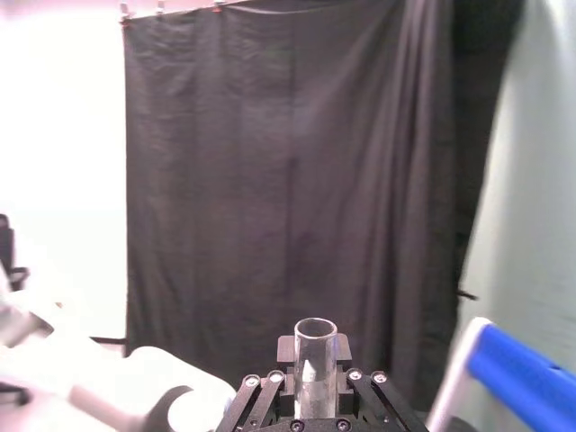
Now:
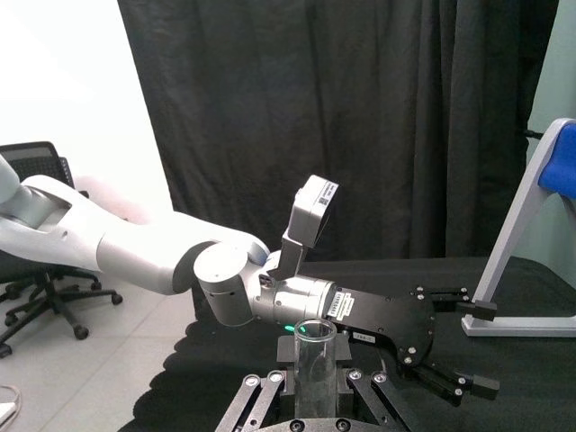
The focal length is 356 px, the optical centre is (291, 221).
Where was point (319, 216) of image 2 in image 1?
hidden
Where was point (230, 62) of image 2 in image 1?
[214, 185]
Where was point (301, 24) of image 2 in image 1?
[282, 168]
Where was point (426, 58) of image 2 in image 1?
[383, 219]
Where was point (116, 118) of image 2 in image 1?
[85, 202]
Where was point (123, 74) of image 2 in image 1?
[105, 165]
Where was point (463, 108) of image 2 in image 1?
[411, 271]
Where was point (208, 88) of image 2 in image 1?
[189, 203]
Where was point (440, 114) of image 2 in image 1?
[391, 267]
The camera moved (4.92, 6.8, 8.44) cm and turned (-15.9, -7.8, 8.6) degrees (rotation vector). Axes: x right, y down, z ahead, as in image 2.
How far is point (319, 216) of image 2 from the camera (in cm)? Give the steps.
Same point in image 1: hidden, so can't triangulate
Estimated depth ≈ 25.6 cm
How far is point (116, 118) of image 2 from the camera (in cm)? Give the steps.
Same point in image 1: (85, 202)
Lens distortion: small
Without the rotation = (85, 202) rotated by (15.9, 7.8, -8.6) degrees = (131, 131)
Shift in x = 131 - 116 = 15 px
Pixels from centre = 131 - 291 = -160 px
Depth = (focal length × move right - pixels from centre × move ahead) / shift = (356 × 4.92 - (-160) × 8.44) / 15 = (1751.52 - (-1350.4)) / 15 = 3101.92 / 15 = 206.8 cm
